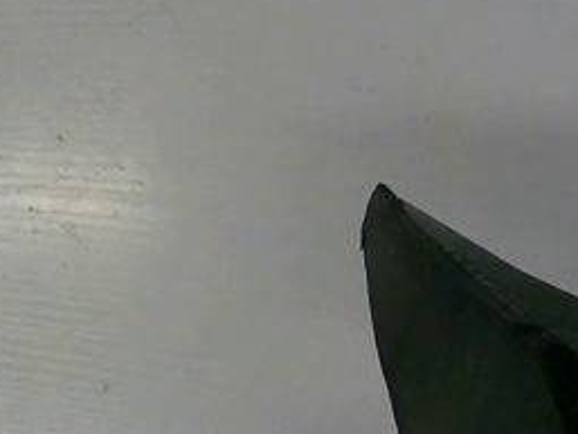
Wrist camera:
Please report the distance between the lens and the surface at (419, 329). Answer in cm. 12.4 centimetres
Please report the distance between the lens and the surface at (219, 176). Answer in cm. 35.4 centimetres
Please report the distance between the lens and the surface at (250, 300). Answer in cm. 34.7 centimetres
Please report the distance between the lens and the surface at (489, 313). Answer in cm. 9.9 centimetres
Please report the distance between the lens and the surface at (183, 313). Answer in cm. 34.7 centimetres
Please report the distance between the lens and the surface at (405, 234). Answer in cm. 12.9 centimetres
